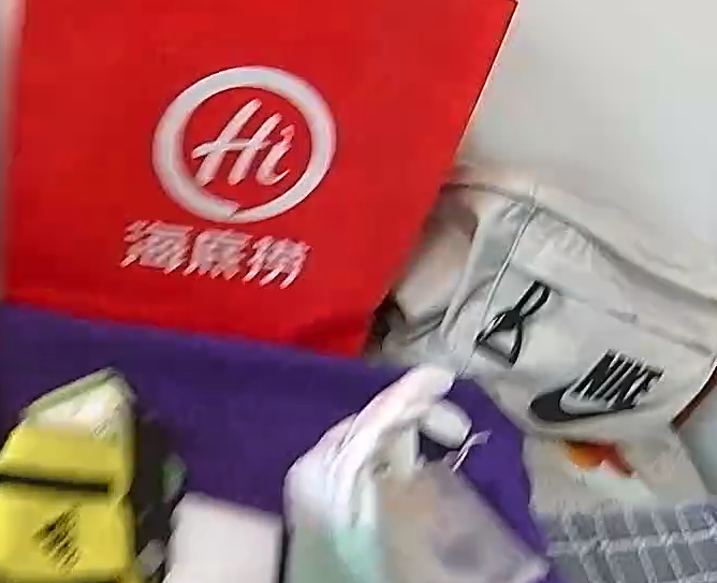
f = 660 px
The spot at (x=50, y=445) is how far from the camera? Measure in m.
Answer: Looks like 0.256 m.
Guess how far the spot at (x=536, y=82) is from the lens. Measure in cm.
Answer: About 48.5 cm.
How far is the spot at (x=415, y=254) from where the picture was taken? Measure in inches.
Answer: It's roughly 17.6 in from the lens.
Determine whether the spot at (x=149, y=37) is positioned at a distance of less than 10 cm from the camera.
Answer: no
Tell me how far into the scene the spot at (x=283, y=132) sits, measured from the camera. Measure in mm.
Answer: Its depth is about 317 mm.
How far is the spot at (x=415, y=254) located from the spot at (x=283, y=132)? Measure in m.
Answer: 0.158 m or so.
